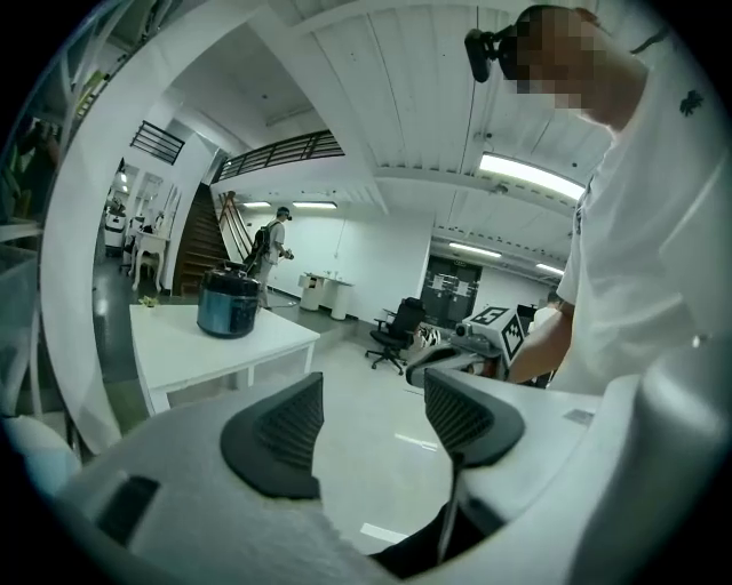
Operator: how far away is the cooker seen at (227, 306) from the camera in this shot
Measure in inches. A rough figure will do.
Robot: Approximately 21 in.
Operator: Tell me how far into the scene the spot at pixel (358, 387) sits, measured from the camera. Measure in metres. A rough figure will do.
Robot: 1.77 m, roughly.
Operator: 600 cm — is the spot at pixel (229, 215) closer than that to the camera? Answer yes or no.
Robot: Yes
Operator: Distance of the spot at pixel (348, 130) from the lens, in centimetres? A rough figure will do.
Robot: The depth is 148 cm.
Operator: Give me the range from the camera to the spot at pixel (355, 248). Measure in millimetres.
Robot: That's 3774 mm.
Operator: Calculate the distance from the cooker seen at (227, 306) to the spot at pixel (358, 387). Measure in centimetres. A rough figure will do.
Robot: roughly 166 cm
